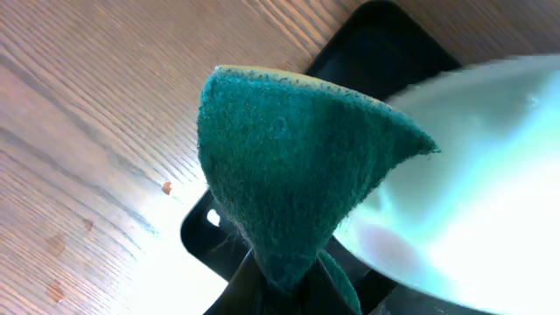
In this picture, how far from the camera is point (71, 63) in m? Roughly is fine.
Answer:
0.27 meters
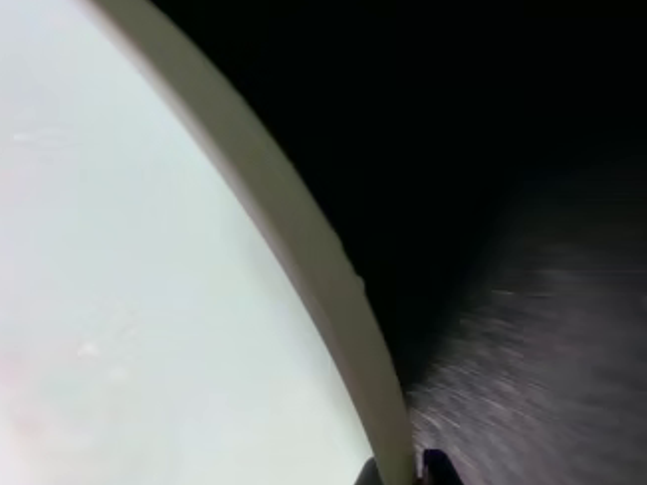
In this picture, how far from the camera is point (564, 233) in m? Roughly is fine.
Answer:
0.12 meters
